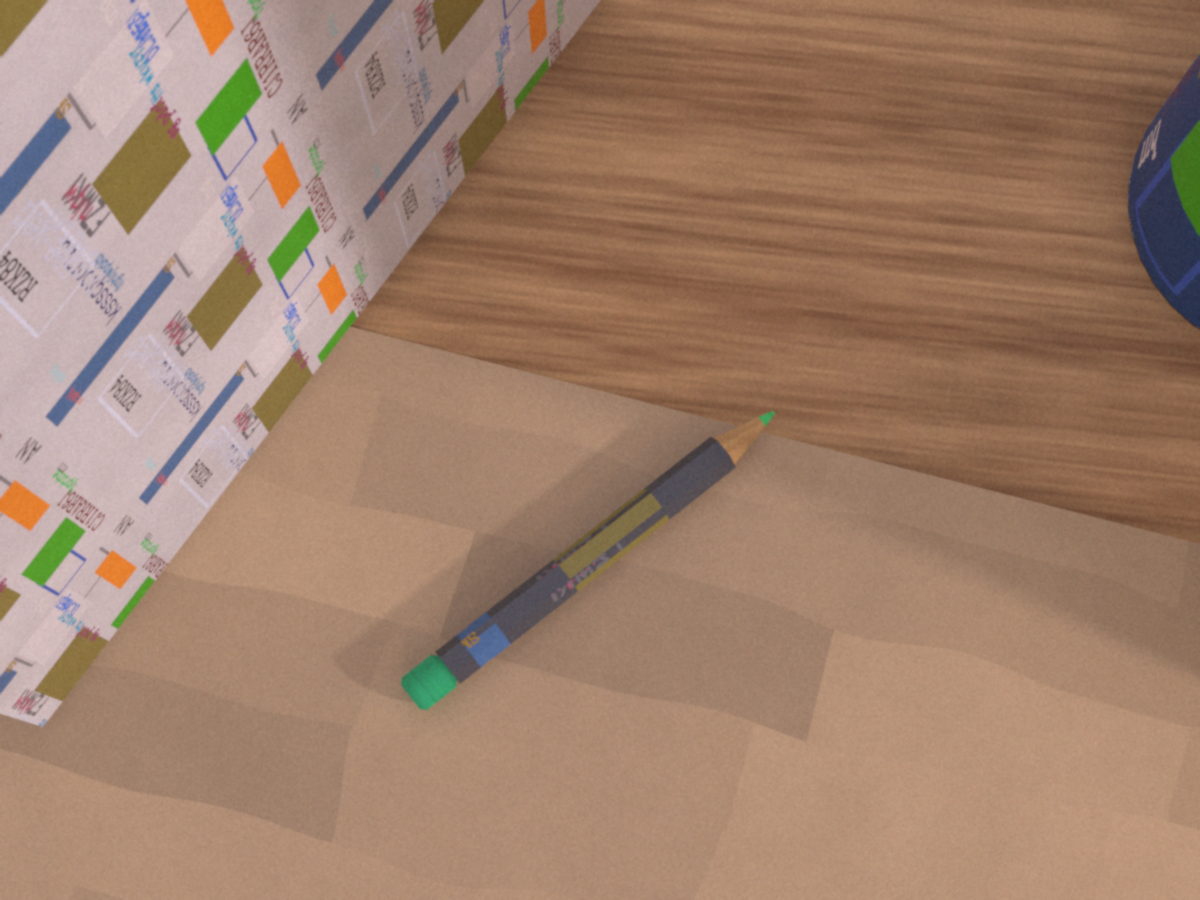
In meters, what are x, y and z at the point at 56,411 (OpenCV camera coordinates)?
(-0.084, -0.006, 0.336)

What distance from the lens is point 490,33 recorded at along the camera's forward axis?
0.41 metres

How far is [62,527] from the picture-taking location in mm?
372

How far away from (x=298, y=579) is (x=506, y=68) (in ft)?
0.37

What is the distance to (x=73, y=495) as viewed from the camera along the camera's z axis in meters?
0.37

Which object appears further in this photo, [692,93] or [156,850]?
[692,93]

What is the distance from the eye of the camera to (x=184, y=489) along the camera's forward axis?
422 millimetres

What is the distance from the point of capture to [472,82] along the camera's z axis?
1.388 ft

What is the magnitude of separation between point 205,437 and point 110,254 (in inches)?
3.97

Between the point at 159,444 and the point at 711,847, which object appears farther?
the point at 711,847

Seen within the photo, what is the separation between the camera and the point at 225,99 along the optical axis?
318 mm

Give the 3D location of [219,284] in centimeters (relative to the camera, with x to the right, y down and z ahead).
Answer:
(-6.4, -2.8, 36.6)

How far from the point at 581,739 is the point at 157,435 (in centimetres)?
10.9

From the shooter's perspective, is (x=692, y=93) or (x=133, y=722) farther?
(x=692, y=93)

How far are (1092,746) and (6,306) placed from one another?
242 mm

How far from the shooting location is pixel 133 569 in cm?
42.5

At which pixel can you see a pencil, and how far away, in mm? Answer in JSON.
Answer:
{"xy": [579, 564], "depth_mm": 438}

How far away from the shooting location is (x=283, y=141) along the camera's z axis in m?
0.35
